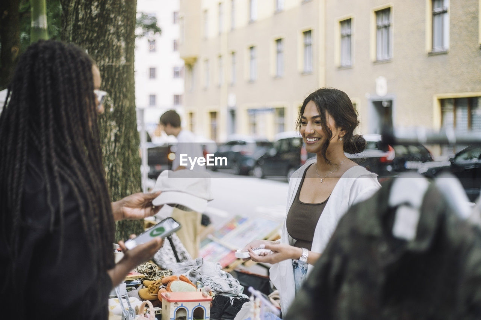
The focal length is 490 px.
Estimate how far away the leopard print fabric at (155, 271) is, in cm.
354.9
